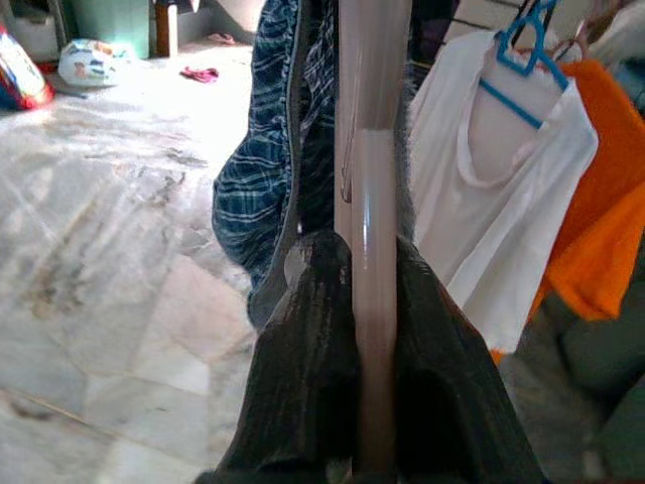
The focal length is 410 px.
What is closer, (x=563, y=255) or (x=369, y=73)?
(x=369, y=73)

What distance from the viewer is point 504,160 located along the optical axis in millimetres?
587

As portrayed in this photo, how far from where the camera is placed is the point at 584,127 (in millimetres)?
460

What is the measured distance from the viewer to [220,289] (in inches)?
42.60

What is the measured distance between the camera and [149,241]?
117.0 cm

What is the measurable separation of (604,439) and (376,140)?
111.9 cm

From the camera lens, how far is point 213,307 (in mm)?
1036

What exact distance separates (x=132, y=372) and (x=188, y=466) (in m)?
0.233

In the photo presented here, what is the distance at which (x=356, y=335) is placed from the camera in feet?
0.210

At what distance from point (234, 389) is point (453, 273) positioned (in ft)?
1.736

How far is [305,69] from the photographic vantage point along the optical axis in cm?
13.8

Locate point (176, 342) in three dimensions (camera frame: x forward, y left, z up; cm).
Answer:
(93.9, 33.4, -24.0)

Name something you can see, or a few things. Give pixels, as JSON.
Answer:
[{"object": "pink hanger", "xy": [366, 253]}]

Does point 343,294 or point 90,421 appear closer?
point 343,294

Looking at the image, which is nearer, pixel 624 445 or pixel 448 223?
pixel 448 223

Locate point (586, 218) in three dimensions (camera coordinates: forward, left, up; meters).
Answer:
(0.506, -0.326, 0.024)

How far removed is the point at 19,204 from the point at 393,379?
56.37 inches

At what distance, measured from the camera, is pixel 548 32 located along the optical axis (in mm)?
508
